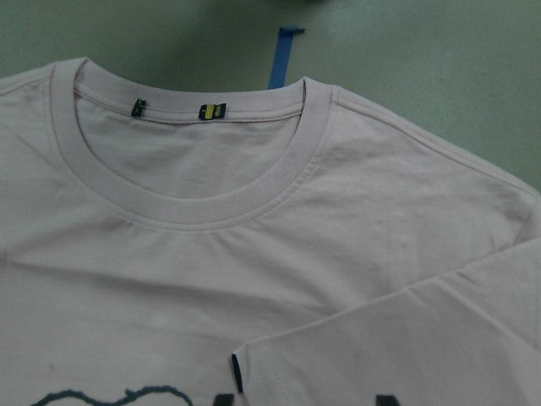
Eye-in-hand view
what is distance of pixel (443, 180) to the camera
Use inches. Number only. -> 9.1
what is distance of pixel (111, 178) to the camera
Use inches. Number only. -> 9.5
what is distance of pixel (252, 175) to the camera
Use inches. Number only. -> 9.4
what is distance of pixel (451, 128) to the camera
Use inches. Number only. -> 9.4
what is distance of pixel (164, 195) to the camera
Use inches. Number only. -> 9.3
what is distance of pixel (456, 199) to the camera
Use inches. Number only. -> 9.0
